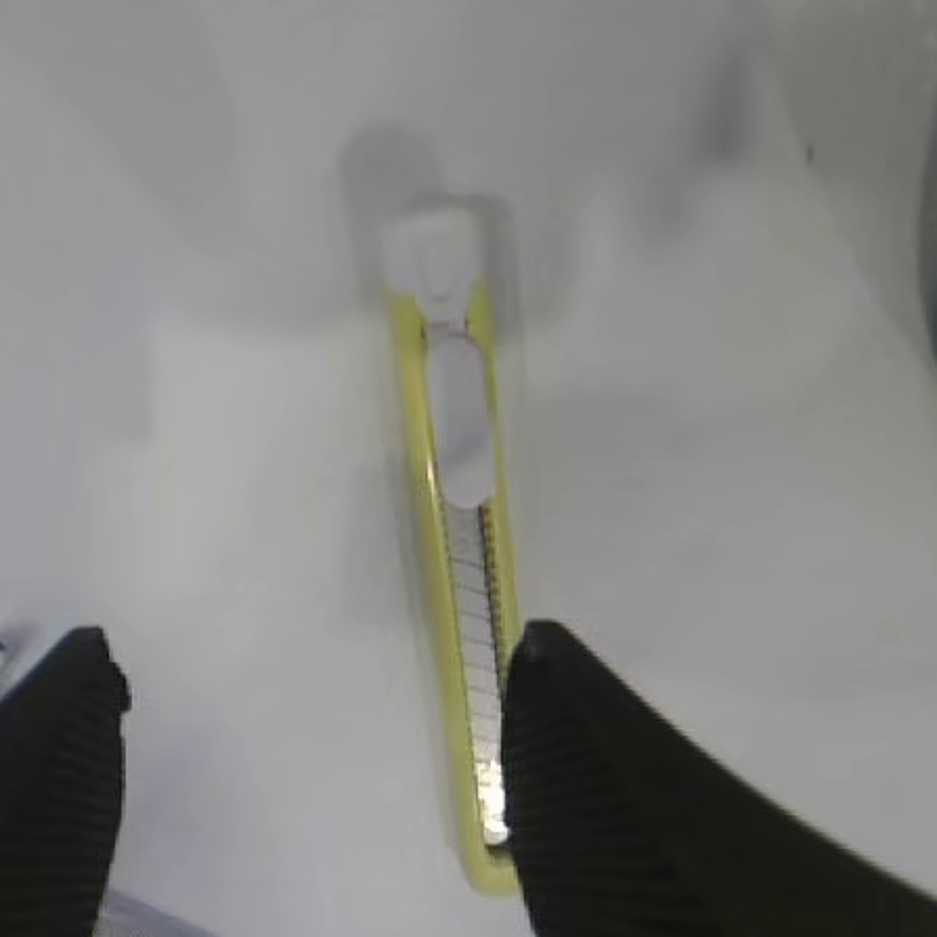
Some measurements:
Q: What is the forward (approach-axis) distance from the jaw tips to the yellow utility knife @ (432, 246)? In centimetres, please. Answer in a sentence.
A: Only counting the approach direction, the yellow utility knife @ (432, 246) is forward of the fingertip plane by 5.2 cm.
Q: How far do the fingertips need to slide left or right to match up with the yellow utility knife @ (432, 246)? In centimetres, please. Answer in a sentence.
A: For the fingers to line up with the yellow utility knife @ (432, 246), the hand should shift 2.0 cm to the right.
Q: tell me up or down in the wrist image to point at the yellow utility knife @ (432, 246)
Answer in a sentence.
A: In my own camera frame, to point at the yellow utility knife @ (432, 246) I have to go up.
